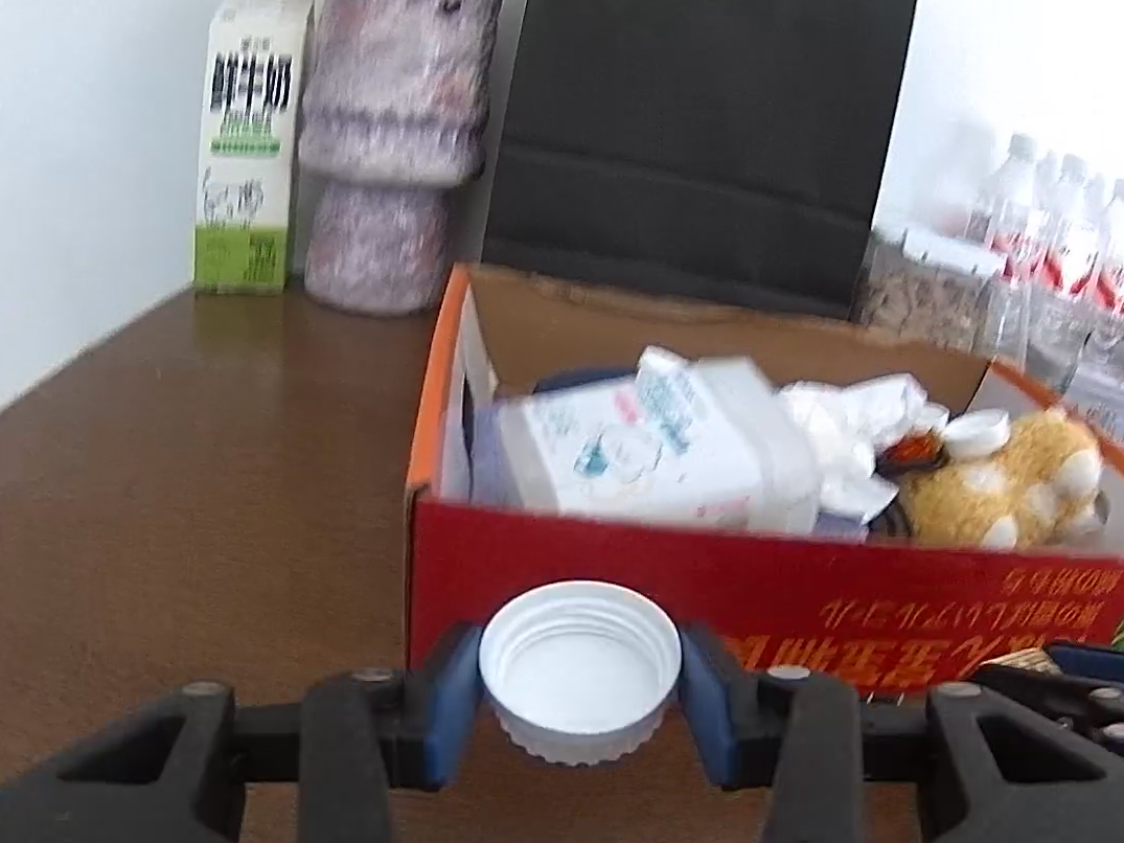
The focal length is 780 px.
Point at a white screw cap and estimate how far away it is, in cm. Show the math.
Pixel: (580, 670)
Endpoints: (579, 582), (579, 765)
Apparent size = 765 − 582 = 183 px
Real size ≈ 3.3 cm
Depth = focal length × real size ÷ apparent size = 780 × 3.3 ÷ 183 = 14.1 cm
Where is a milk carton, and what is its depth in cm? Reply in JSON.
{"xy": [248, 154], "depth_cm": 49.4}
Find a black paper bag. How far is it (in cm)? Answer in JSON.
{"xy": [696, 106], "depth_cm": 47.0}
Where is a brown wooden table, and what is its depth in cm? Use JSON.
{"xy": [98, 501], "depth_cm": 27.6}
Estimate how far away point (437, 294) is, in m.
0.552
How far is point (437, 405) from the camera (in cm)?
23.6
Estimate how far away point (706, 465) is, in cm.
21.1
